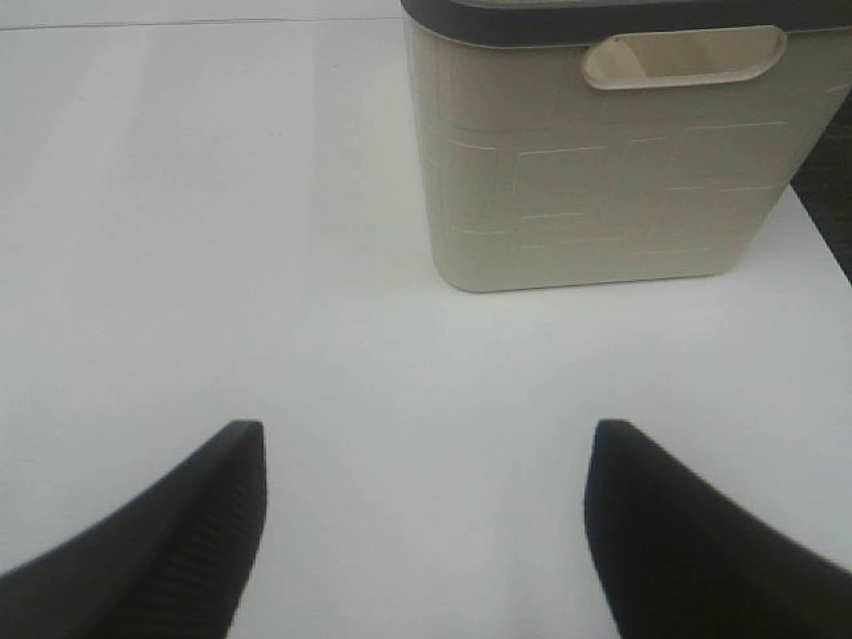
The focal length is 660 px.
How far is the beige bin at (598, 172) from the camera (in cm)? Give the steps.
Physical span ≈ 20.9 cm
Opposite edges: (418, 146), (812, 146)
Span in pixels = 812 − 418 = 394 px
Distance from the camera = focal length × physical span / span in pixels = 660 × 20.9 / 394 = 35.0 cm
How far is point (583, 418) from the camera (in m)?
0.40
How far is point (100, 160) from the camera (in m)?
0.56
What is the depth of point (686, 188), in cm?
37.7
